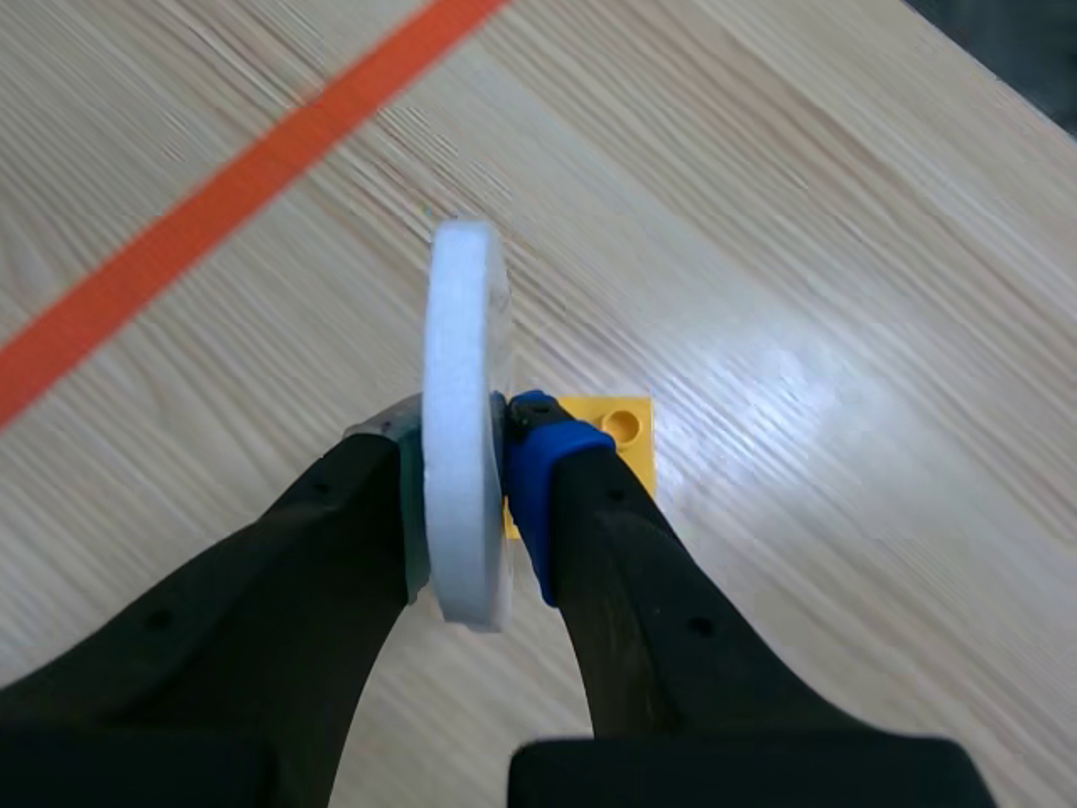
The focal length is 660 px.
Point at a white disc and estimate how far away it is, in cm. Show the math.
Pixel: (468, 315)
Edge pixels: (466, 223), (466, 623)
Apparent size = 623 - 223 = 400 px
True size: about 6.0 cm
Distance from the camera = focal length * true size / apparent size = 660 * 6.0 / 400 = 9.9 cm
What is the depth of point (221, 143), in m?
0.23
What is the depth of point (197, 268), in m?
0.22
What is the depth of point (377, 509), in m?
0.10
